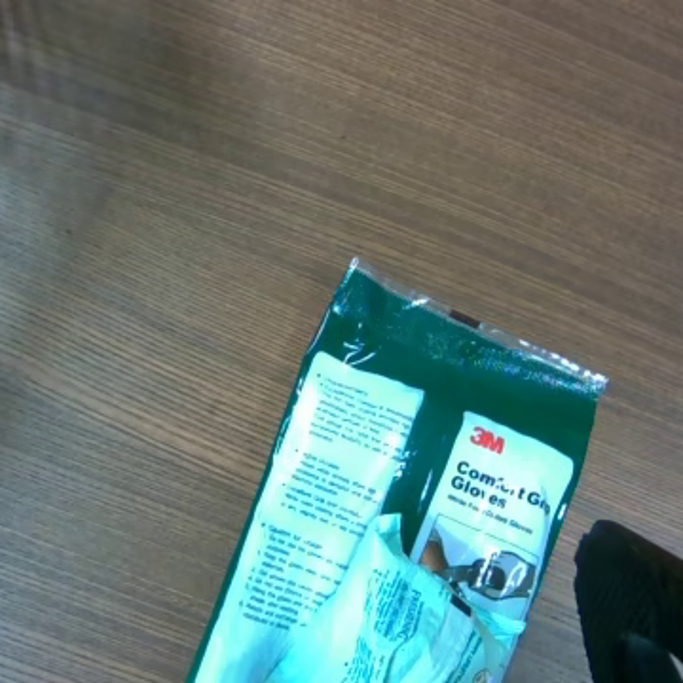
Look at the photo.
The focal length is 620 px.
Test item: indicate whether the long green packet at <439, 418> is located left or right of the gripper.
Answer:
right
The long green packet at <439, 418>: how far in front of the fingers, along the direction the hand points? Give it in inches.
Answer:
6.2
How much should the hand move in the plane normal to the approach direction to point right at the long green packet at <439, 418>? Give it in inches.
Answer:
right: 3.1, then down: 3.0
